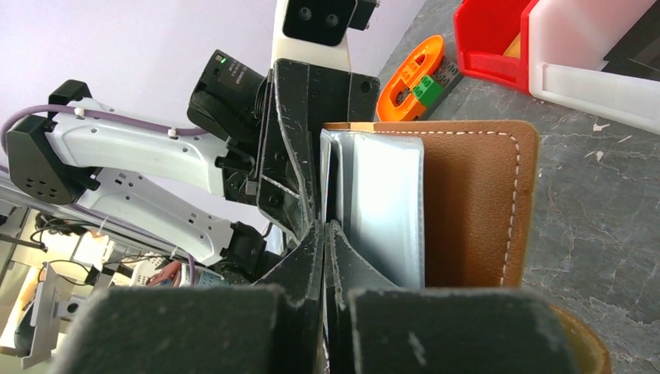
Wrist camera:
From which side should air be blown at the white bin at pixel <578, 27> to move it away from the photo's middle, left or right?
[A] right [B] left
B
Does the leather at pixel <479, 152> come before or after the image centre in a right-to-left scan?
[A] after [B] before
B
